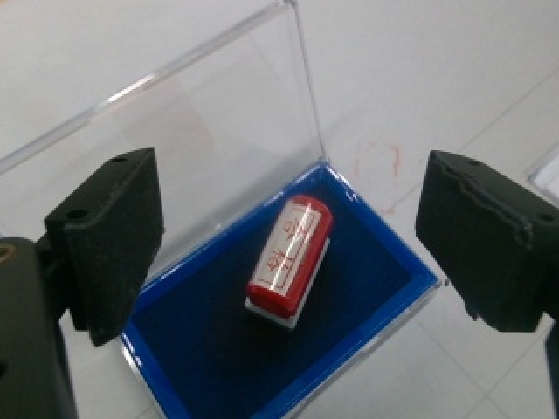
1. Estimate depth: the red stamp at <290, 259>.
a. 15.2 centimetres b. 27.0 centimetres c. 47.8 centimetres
a
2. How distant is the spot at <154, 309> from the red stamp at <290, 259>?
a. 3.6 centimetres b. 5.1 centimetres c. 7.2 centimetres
c
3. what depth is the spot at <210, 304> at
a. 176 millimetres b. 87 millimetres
a
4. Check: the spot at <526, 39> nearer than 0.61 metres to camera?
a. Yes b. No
a
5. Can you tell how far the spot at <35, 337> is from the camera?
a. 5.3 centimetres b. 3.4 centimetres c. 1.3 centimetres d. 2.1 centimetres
a
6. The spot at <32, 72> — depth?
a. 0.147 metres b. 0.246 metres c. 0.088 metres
b
